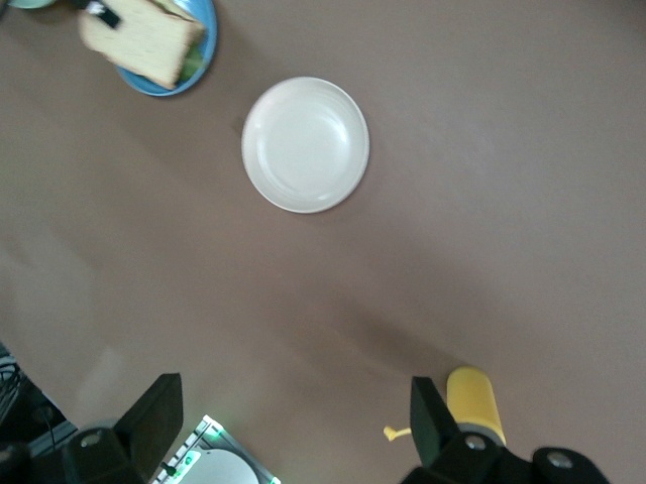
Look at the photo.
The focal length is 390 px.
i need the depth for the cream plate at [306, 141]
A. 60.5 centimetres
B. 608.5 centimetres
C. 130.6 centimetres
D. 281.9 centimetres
A. 60.5 centimetres
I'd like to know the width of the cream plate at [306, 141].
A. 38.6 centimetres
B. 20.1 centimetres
B. 20.1 centimetres
